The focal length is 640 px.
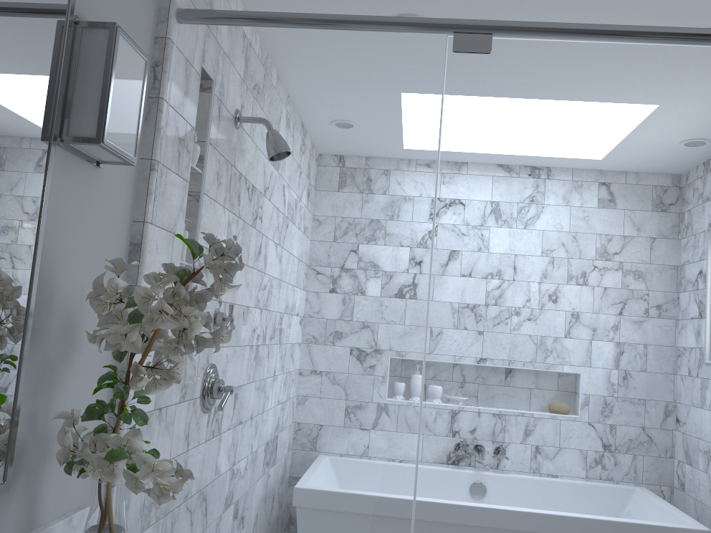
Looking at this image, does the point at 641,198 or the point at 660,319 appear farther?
the point at 641,198

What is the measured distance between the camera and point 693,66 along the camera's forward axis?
5.43m

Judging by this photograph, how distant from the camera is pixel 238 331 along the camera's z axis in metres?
5.06

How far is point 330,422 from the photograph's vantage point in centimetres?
566

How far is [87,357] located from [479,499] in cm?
424

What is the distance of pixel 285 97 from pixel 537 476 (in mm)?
4232

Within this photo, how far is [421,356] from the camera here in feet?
19.0

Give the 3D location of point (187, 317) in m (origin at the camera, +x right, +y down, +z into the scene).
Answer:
(-0.29, 0.09, 1.10)

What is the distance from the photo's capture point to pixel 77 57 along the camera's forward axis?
127 cm

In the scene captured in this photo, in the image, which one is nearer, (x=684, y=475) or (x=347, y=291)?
(x=684, y=475)

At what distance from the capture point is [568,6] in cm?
208

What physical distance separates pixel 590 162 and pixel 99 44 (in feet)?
19.3

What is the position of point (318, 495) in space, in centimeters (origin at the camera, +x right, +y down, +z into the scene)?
(-27, 168, 466)

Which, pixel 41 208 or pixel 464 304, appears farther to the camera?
pixel 464 304

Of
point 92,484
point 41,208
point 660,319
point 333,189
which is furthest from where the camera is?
point 333,189

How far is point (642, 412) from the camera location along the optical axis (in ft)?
17.3

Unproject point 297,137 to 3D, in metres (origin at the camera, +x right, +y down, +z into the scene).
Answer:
(-0.60, -1.33, 6.54)

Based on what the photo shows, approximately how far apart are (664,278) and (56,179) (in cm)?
575

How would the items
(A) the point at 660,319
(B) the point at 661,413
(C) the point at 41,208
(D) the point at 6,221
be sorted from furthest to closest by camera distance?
(A) the point at 660,319 → (B) the point at 661,413 → (C) the point at 41,208 → (D) the point at 6,221

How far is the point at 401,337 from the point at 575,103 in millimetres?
3078

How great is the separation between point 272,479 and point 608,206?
408 centimetres

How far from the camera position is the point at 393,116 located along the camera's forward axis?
21.0ft

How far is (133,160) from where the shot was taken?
138 centimetres
